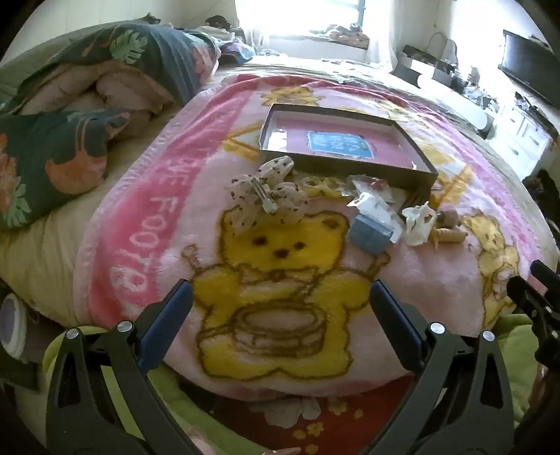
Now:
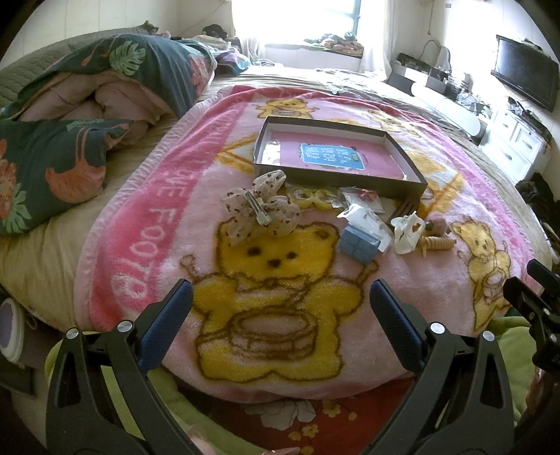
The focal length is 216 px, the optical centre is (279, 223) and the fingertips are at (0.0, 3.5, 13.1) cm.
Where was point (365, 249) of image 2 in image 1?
[378, 240]
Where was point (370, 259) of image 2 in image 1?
[381, 251]
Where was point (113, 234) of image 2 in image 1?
[113, 224]
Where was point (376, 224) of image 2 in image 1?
[387, 214]
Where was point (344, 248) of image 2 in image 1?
[354, 238]
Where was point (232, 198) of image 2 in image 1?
[237, 186]
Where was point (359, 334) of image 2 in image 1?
[369, 330]
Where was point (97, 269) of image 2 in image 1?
[96, 261]
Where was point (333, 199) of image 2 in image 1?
[343, 187]
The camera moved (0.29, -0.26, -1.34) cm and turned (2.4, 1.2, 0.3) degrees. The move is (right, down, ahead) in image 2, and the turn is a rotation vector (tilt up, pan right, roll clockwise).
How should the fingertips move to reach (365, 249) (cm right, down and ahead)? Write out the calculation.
Match in image 1: (378, 240)
Lens distortion: small
Corrected for the turn = (378, 240) rotated by (-2.4, -1.2, -0.3) degrees = (373, 248)
Shift in x = 373 - 365 = 8 px, too small to triangulate
Depth ~ 21.9 cm
Right of the camera ~ 9.3 cm
Down from the camera ~ 2.9 cm
From the fingertips = (right, down, depth) - fingertips = (9.3, 2.9, 21.9) - (0.0, 3.5, 13.1) = (9.3, -0.6, 8.8) cm
Between the fingers? no
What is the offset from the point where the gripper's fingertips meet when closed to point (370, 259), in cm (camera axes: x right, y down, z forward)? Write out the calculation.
Match in image 1: (381, 251)
Lens distortion: small
Corrected for the turn = (381, 251) rotated by (-2.4, -1.2, -0.3) degrees = (376, 259)
Shift in x = 376 - 370 = 6 px, too small to triangulate
Depth ~ 22.4 cm
Right of the camera ~ 10.1 cm
Down from the camera ~ 4.1 cm
From the fingertips = (right, down, depth) - fingertips = (10.1, 4.1, 22.4) - (0.0, 3.5, 13.1) = (10.1, 0.6, 9.3) cm
Between the fingers? no
